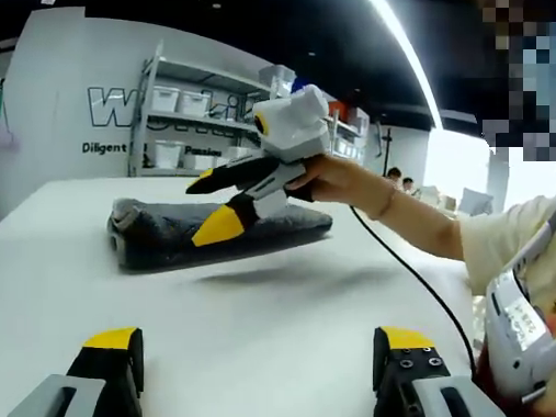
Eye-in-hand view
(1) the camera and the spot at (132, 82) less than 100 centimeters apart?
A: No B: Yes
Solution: A
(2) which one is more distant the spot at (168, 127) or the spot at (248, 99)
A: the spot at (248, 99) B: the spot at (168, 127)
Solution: A
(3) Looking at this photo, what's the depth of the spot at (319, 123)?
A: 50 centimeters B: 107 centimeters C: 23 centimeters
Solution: C
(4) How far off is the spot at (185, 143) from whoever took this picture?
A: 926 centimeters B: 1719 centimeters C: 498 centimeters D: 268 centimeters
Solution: D
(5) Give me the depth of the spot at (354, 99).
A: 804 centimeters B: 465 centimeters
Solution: B
